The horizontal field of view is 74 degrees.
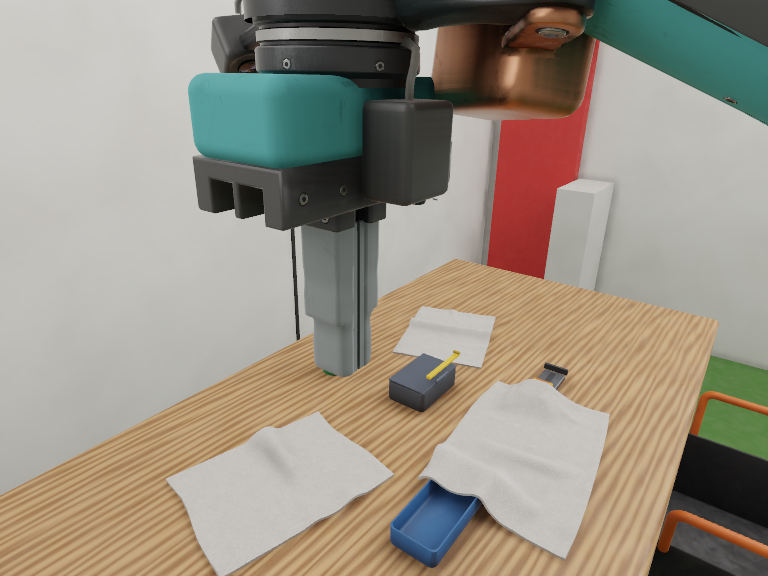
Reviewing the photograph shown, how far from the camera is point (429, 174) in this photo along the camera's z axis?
0.625ft

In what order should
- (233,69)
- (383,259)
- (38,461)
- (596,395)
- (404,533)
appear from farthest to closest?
(383,259) → (38,461) → (596,395) → (404,533) → (233,69)

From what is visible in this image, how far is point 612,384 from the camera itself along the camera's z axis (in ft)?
3.794

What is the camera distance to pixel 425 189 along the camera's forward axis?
191 millimetres

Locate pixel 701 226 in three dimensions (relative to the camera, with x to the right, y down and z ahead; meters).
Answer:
(1.646, -0.319, 2.641)

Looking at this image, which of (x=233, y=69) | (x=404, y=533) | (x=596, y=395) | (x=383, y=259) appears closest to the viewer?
(x=233, y=69)

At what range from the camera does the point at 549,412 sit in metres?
1.028

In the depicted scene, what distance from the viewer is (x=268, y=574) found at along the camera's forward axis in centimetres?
70.0

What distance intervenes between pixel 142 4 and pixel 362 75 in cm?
145.6

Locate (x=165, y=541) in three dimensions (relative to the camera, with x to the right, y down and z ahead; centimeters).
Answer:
(-32.0, 37.1, 74.7)

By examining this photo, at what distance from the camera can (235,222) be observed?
1.725 meters

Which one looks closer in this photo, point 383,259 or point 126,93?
point 126,93

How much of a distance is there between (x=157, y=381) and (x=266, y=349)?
17.90 inches

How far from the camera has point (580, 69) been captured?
0.181 metres

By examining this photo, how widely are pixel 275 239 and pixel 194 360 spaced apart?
1.691 ft

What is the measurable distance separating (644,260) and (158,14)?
261.0cm

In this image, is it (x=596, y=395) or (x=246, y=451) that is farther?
(x=596, y=395)

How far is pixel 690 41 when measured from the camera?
14.3cm

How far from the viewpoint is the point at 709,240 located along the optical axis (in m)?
2.639

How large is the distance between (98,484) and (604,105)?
2839mm

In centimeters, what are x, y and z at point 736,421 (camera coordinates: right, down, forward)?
(155.6, 58.9, 225.0)

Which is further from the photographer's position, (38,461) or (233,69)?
(38,461)

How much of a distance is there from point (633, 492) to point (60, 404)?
1411 mm
